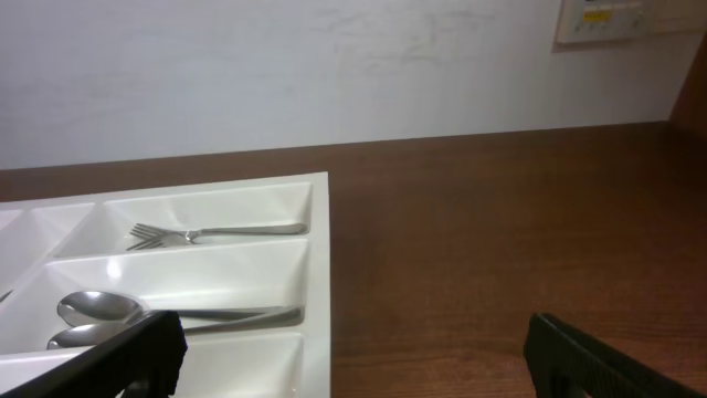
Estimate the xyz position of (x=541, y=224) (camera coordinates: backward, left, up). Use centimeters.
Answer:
(-39.4, -21.2, -3.0)

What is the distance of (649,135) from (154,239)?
740 mm

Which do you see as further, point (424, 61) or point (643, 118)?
point (643, 118)

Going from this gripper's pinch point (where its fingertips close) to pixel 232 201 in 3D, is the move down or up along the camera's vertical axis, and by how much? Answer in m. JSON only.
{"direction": "up", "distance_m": 0.030}

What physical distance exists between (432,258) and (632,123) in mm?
523

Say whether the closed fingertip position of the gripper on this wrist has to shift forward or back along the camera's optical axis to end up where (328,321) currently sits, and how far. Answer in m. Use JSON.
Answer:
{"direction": "forward", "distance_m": 0.146}

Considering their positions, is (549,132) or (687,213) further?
(549,132)

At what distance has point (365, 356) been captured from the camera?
0.271 m

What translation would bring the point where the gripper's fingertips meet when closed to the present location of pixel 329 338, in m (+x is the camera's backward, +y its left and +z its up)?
(-0.134, 0.013, -0.055)

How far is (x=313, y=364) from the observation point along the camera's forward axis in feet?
0.702

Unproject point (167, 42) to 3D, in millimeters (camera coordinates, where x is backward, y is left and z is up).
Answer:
(-532, 274, 232)

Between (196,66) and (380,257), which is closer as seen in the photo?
(380,257)

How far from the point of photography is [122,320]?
305 mm

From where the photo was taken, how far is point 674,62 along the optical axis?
57.0cm

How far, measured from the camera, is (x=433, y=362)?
0.264 meters

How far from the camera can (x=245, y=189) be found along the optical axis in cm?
40.4

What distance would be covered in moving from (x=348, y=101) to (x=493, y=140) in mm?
248

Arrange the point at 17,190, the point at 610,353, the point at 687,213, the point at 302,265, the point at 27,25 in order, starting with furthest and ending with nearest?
the point at 17,190, the point at 27,25, the point at 687,213, the point at 302,265, the point at 610,353

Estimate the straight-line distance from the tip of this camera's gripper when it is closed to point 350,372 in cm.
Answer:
19.0

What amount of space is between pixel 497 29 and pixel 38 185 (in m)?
0.752

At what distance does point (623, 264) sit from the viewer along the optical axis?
0.335 m

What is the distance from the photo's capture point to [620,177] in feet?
1.537

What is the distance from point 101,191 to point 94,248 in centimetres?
19.0

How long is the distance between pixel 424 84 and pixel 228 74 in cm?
31.1

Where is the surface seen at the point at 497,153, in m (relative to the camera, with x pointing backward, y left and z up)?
(-0.552, -0.227, 0.069)

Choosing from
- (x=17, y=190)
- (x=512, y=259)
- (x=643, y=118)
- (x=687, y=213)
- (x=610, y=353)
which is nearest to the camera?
(x=610, y=353)

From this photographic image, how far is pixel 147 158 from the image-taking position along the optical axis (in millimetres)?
622
